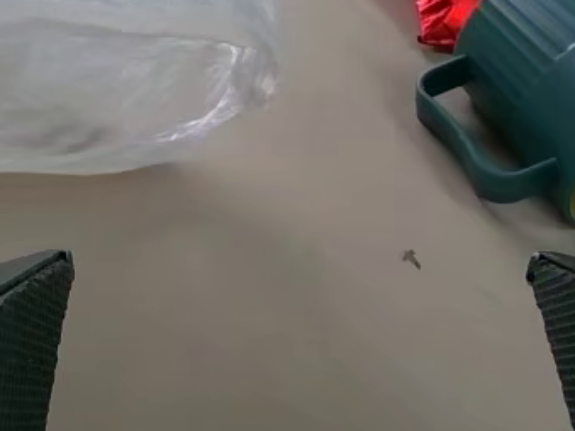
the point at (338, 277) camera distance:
0.187 m
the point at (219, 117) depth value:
0.202 m
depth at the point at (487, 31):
0.258 m
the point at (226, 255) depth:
0.178 m
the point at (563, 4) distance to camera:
0.245 m
